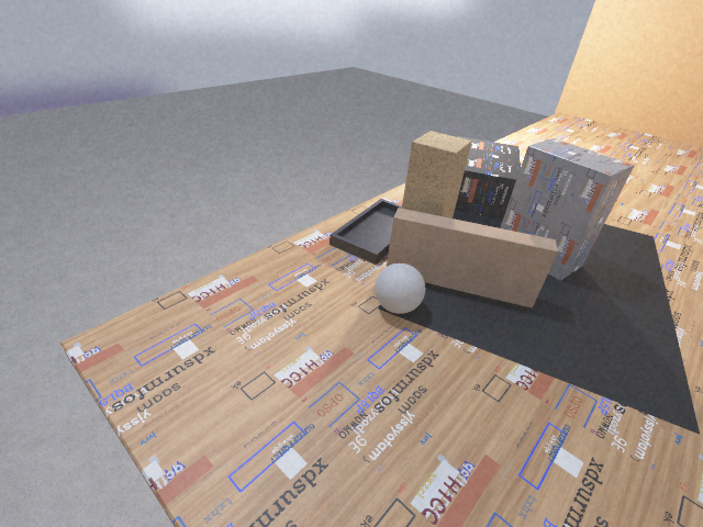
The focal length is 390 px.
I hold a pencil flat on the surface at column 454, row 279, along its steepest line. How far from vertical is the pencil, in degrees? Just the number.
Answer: 0
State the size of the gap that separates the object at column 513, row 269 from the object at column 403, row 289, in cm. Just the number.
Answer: 3.4
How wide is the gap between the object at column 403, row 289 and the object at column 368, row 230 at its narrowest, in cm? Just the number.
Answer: 6.5
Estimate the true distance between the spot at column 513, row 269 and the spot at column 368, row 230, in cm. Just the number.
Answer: 25.3
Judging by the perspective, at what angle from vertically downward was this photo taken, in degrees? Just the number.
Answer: 53
